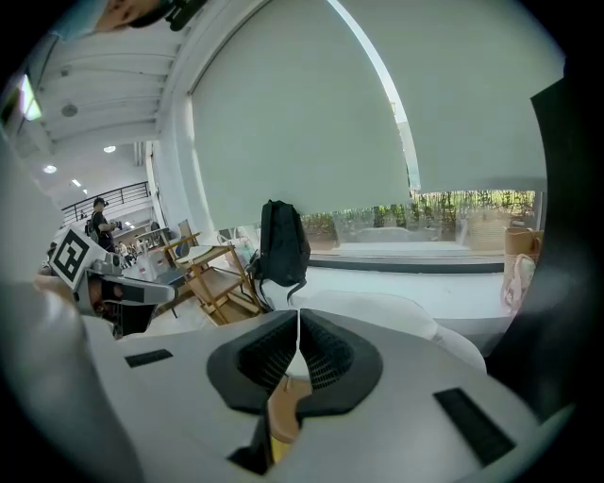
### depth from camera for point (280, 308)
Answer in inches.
32.6 inches.

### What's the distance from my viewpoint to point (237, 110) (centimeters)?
74.7 centimeters.

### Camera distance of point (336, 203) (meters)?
0.672 meters.

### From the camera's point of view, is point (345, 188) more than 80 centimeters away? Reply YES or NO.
NO.

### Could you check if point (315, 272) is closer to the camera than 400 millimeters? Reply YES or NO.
NO.

